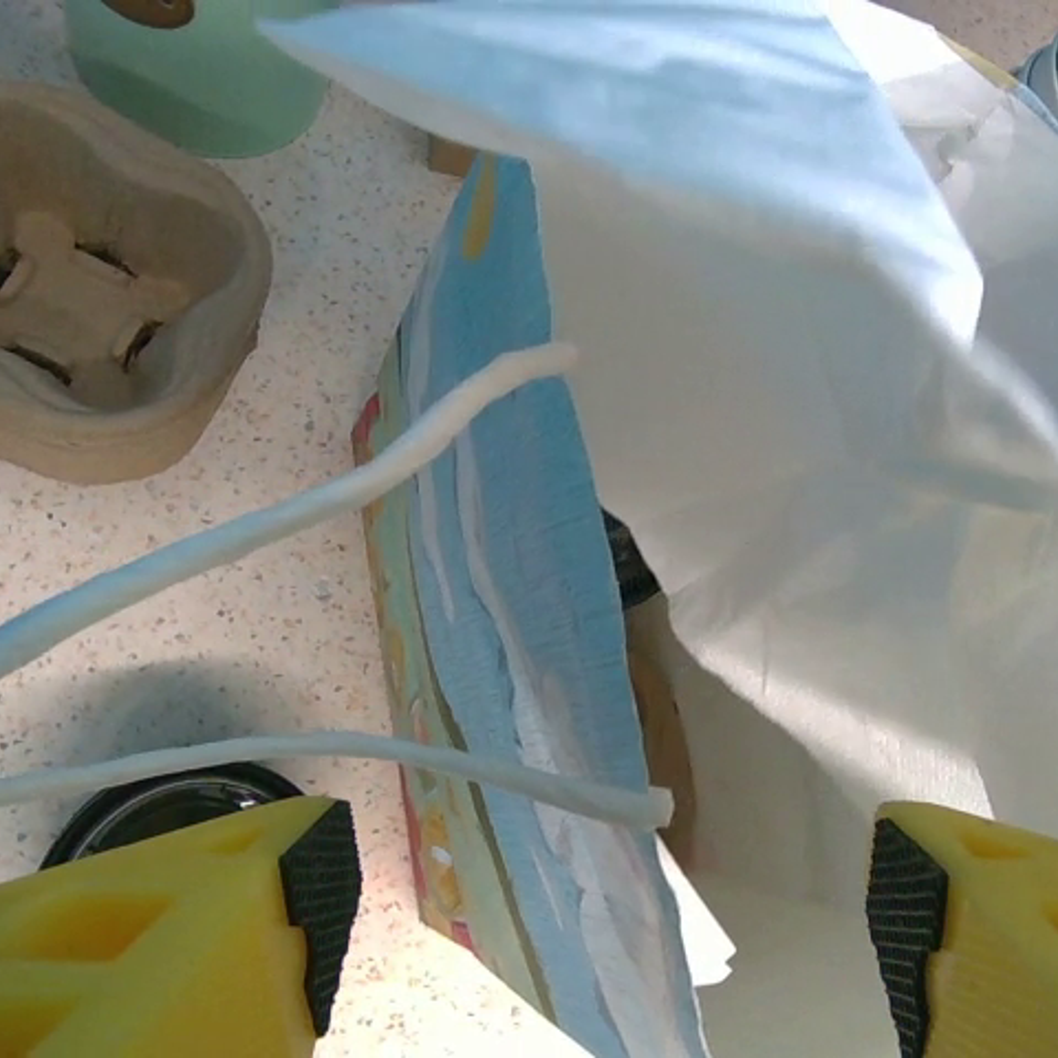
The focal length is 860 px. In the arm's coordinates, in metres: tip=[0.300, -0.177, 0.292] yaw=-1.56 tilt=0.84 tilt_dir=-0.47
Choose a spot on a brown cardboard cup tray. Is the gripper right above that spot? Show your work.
Brown cardboard cup tray: at (45, 287)
Spot straight below the gripper: (286, 770)
Offset right in the image ≈ -0.098 m
Offset up in the image ≈ 0.160 m
Image right, in the arm's axes = (cos(yaw), sin(yaw)) = (cos(-1.56), sin(-1.56)) = (0.011, -1.000)
Image up, in the arm's axes = (-sin(yaw), cos(yaw)) = (1.000, 0.011)
Move = offset right · image right + offset up · image up = -0.098 · (0.011, -1.000) + 0.160 · (1.000, 0.011) = (0.159, 0.100) m
Goal = tip + move = (0.300, -0.177) + (0.159, 0.100) = (0.459, -0.077) m
Distance to move = √(0.159² + 0.100²) = 0.188 m
Lined up (within 0.02 m)? 0.188 ≥ 0.02, so no
